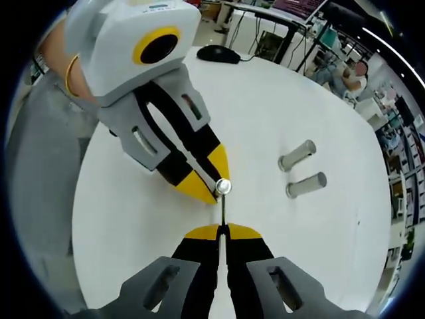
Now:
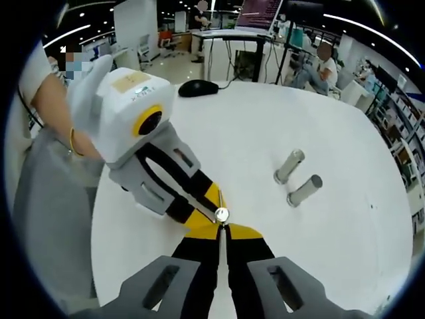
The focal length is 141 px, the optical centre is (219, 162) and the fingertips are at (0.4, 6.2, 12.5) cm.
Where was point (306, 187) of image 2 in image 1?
[308, 182]
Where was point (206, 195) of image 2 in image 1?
[210, 156]
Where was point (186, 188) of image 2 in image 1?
[187, 144]
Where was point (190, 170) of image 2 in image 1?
[196, 123]
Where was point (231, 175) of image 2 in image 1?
[237, 148]
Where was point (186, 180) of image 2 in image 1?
[190, 134]
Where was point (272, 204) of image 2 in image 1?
[271, 190]
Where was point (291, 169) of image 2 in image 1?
[298, 159]
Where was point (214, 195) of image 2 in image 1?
[219, 159]
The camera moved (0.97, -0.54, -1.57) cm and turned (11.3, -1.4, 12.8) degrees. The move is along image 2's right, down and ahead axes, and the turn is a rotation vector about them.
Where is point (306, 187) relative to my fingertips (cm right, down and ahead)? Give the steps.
Same point in image 1: (308, 182)
Lens distortion: too large to triangulate
Estimated depth ≈ 15.3 cm
Right of the camera ≈ 11.1 cm
Down from the camera ≈ 3.2 cm
Offset = (right, down, depth) − fingertips = (11.1, 3.2, 15.3) − (0.4, 6.2, 12.5) = (10.7, -3.0, 2.8) cm
Between the fingers? no
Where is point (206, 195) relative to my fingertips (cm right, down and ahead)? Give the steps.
Same point in image 1: (210, 156)
Lens distortion: small
Corrected for the turn = (210, 156) rotated by (-11.3, 1.4, -12.8) degrees = (215, 186)
Parallax in x = 215 − 206 = 9 px, too small to triangulate
Estimated depth ≈ 14.6 cm
Right of the camera = (x − centre x) × depth / focal length = (206 − 219) × 14.6 / 141 = -1.3 cm
Down from the camera = (y − centre y) × depth / focal length = (195 − 162) × 14.6 / 141 = 3.4 cm
Offset = (right, down, depth) − fingertips = (-1.3, 3.4, 14.6) − (0.4, 6.2, 12.5) = (-1.7, -2.8, 2.1) cm
Between the fingers? no
